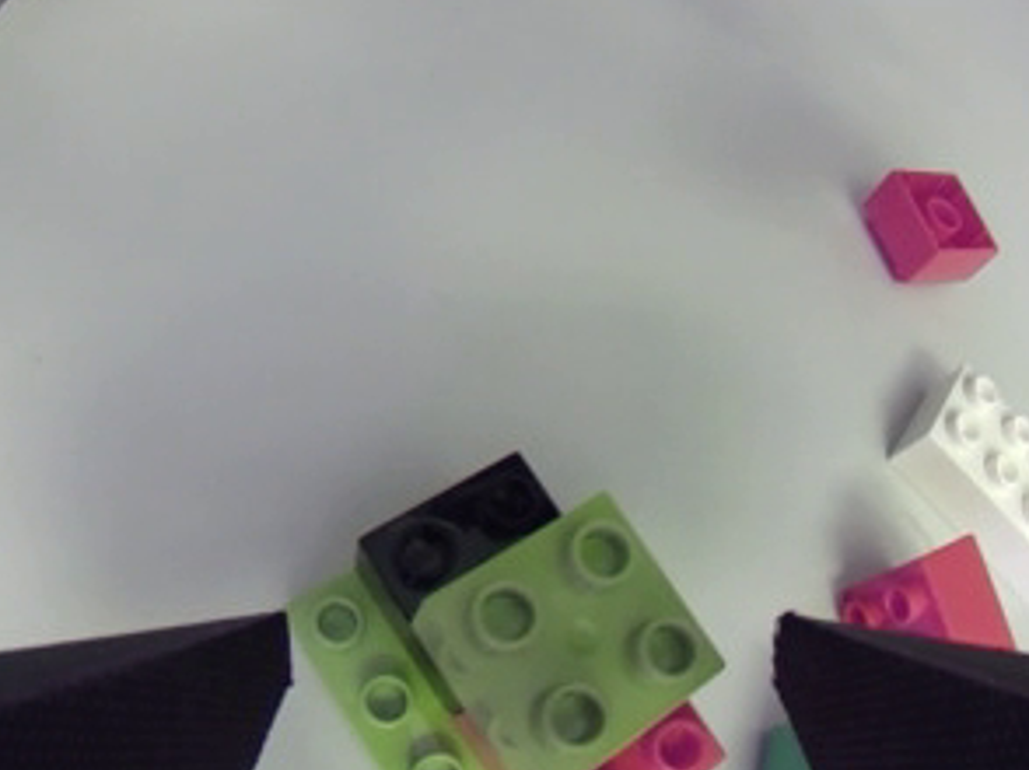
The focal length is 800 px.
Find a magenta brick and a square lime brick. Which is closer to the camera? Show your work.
Magenta brick: at (929, 229), depth ≈ 21.3 cm
Square lime brick: at (561, 638), depth ≈ 11.0 cm
Compare the depths: 11.0 < 21.3
Closer: square lime brick
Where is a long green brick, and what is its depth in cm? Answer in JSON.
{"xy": [369, 663], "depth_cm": 13.2}
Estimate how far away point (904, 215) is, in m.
0.218
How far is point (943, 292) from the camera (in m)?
0.235
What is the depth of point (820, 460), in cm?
19.5
